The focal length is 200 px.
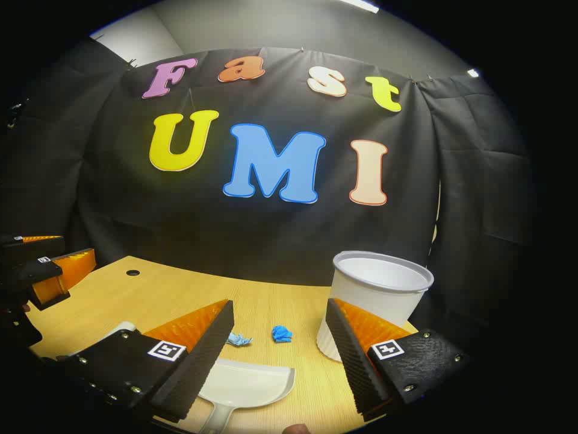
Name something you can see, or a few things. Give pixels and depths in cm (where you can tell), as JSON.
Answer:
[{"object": "paler blue scrap", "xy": [239, 339], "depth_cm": 32.5}, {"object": "white dustpan", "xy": [247, 386]}, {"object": "crumpled blue scrap", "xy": [282, 333], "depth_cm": 37.9}, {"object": "black cloth wall", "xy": [274, 234], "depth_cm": 68.2}, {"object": "white ribbed garbage bin", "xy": [377, 290], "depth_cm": 25.4}]

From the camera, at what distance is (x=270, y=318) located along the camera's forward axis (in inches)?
18.28

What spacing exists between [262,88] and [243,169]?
1.288 ft

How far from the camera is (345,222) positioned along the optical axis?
708mm

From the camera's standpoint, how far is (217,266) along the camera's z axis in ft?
2.196

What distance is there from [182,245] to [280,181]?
0.453 metres

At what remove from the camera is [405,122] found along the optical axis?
68.4 centimetres

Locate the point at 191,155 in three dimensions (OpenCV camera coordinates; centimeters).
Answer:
(-35.3, -25.6, 60.2)

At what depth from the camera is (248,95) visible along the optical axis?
1.963 feet

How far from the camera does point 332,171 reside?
67.6 cm

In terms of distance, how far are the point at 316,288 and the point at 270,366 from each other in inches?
17.89

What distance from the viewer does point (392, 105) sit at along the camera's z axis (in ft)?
2.199

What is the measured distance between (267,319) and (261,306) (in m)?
0.063

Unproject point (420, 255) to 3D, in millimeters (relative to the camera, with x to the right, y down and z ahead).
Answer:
(654, 210, 779)

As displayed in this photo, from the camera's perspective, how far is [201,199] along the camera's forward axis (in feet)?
2.069
